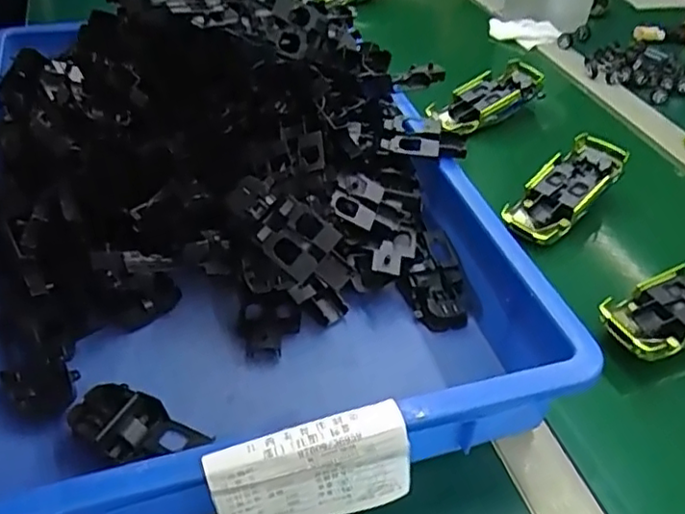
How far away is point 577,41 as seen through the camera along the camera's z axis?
88.4 centimetres

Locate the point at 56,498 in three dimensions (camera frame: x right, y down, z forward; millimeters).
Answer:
(-129, 108, 286)

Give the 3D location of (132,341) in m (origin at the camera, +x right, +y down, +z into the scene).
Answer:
(-0.148, 0.059, 0.448)

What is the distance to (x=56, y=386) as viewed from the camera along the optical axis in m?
0.40

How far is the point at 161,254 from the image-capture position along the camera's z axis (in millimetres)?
452

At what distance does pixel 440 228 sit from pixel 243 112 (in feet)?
0.58

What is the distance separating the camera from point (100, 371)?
1.364ft

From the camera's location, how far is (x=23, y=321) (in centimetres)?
42.7

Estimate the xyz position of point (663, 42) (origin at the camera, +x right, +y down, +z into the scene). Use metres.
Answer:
(0.453, -0.302, 0.899)

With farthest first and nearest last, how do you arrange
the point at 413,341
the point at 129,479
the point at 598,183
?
1. the point at 598,183
2. the point at 413,341
3. the point at 129,479

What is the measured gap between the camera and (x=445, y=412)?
12.89 inches

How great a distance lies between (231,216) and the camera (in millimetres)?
459

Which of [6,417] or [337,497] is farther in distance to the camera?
[6,417]

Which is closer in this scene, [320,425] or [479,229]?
[320,425]

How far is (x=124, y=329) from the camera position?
0.45m

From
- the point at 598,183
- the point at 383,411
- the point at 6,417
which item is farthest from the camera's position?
the point at 598,183

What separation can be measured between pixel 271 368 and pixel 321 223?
0.10 metres

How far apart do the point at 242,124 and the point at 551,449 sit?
1.057 feet

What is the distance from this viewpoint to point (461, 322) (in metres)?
0.47

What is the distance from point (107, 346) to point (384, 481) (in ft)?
0.71

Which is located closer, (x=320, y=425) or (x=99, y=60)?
(x=320, y=425)

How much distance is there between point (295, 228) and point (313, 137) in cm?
7.9

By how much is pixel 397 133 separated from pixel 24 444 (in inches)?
13.48
